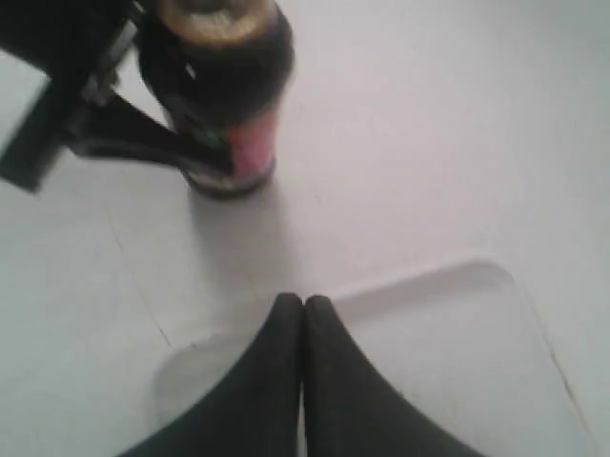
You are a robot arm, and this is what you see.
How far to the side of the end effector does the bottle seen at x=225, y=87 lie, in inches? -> 1.2 in left.
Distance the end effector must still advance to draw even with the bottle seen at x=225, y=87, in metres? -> About 0.091 m.
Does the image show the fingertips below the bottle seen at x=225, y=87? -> Yes.
